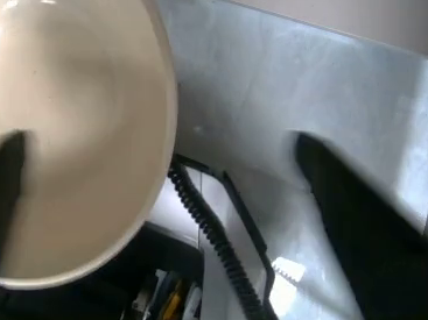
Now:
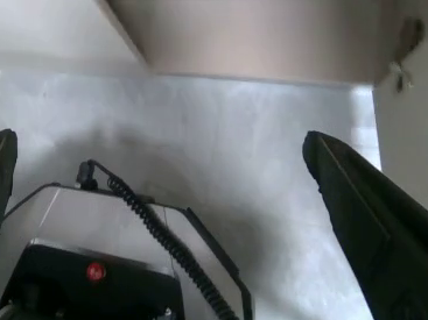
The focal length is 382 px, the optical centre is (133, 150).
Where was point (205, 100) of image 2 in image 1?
[249, 35]
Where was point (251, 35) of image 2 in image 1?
out of view
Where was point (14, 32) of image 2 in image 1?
out of view
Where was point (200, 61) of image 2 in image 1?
out of view
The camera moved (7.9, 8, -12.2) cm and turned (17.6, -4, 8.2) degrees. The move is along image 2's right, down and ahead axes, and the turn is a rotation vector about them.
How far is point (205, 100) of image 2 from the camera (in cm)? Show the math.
Same point in image 1: (249, 35)
Lens distortion: small
Corrected for the turn = (249, 35) rotated by (-17.6, 4, -8.2) degrees = (263, 138)
Disparity in x = 263 - 205 = 58 px
Pixels from centre = 263 - 133 = 130 px
Depth = (focal length · move right - pixels from centre · move ahead) / disparity = (382 · 7.9 - 130 · (-12.2)) / 58 = (3017.8 - (-1586)) / 58 = 4603.8 / 58 = 79.4 cm
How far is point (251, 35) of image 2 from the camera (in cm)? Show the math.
Same point in image 1: out of view, so can't triangulate
Depth ≈ 65.2 cm
